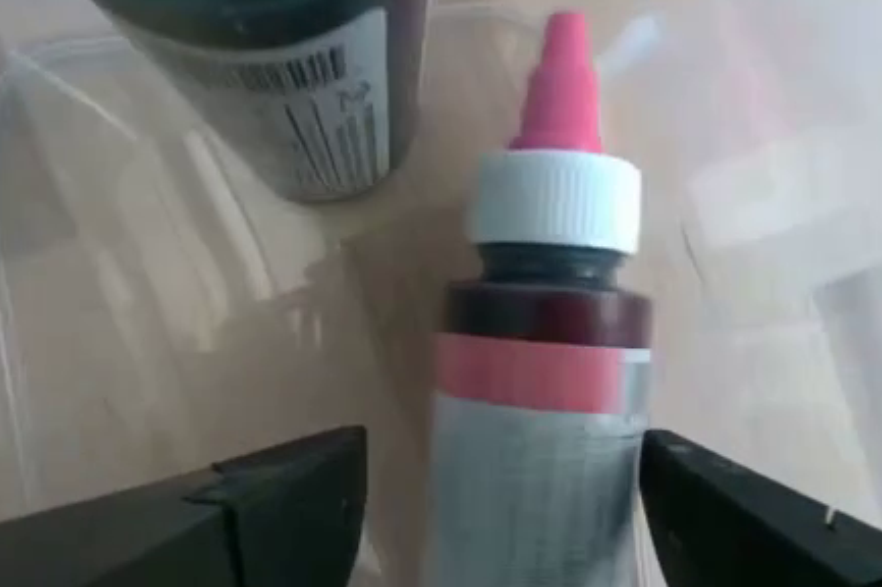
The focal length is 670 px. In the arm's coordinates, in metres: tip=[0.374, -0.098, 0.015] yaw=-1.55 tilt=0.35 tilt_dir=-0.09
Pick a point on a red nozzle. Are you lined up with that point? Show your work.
Red nozzle: at (557, 119)
Spot straight below the gripper: (516, 454)
Gap right in the image ≈ 0.003 m
Gap up in the image ≈ 0.050 m
Image right, in the arm's axes = (cos(yaw), sin(yaw)) = (cos(-1.55), sin(-1.55)) = (0.021, -1.000)
Image up, in the arm's axes = (-sin(yaw), cos(yaw)) = (1.000, 0.021)
Move = gap right × image right + gap up × image up = 0.003 × (0.021, -1.000) + 0.050 × (1.000, 0.021) = (0.050, -0.002) m
Target = tip + move = (0.374, -0.098) + (0.050, -0.002) = (0.424, -0.100) m
Length of the move = √(0.050² + (-0.002)²) = 0.050 m
Lined up (within 0.02 m)? 0.050 ≥ 0.02, so no
